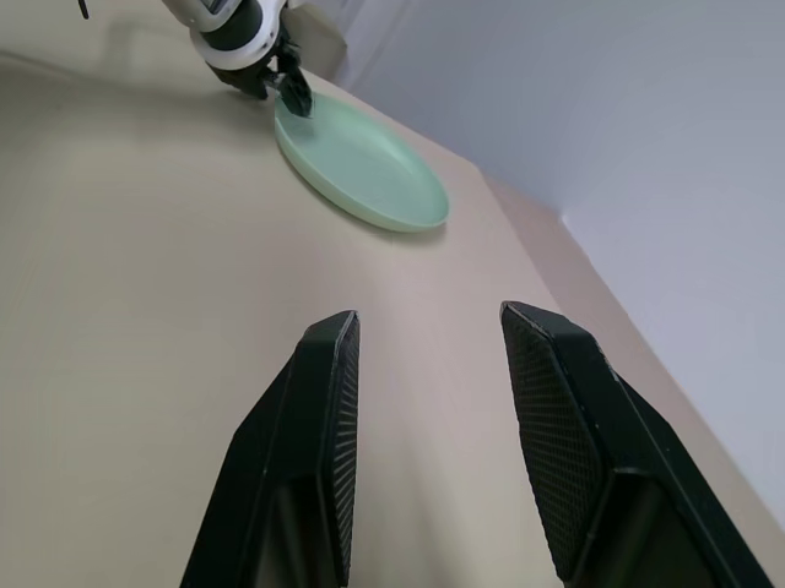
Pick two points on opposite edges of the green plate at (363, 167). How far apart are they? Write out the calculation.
Actual span ≈ 19.2 cm
Endpoints: (275, 109), (445, 222)
Apparent span = sqrt((445 - 275)^2 + (222 - 109)^2) = 204 px
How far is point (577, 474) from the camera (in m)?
0.063
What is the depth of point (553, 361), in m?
0.070
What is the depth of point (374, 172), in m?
0.506
